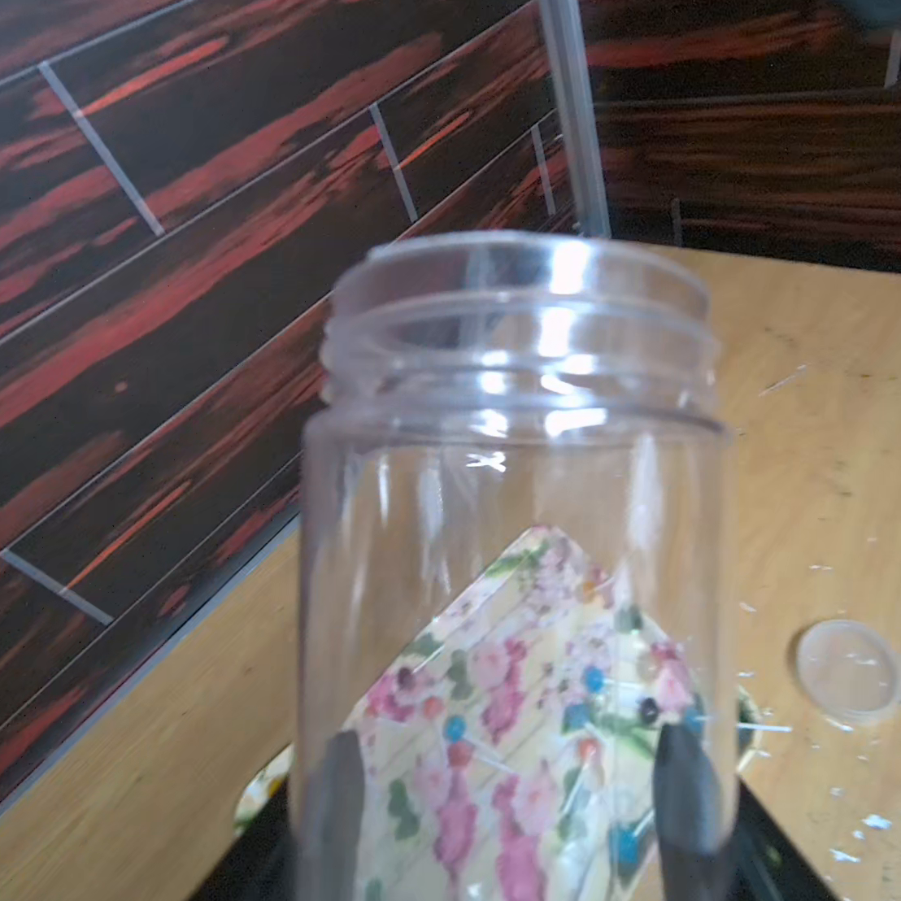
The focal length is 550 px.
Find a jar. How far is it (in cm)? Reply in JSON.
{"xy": [508, 498], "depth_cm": 6.0}
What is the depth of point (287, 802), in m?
0.076
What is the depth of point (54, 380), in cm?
39.7
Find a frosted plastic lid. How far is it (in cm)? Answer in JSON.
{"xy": [845, 661], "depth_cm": 33.4}
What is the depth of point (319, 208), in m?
0.510
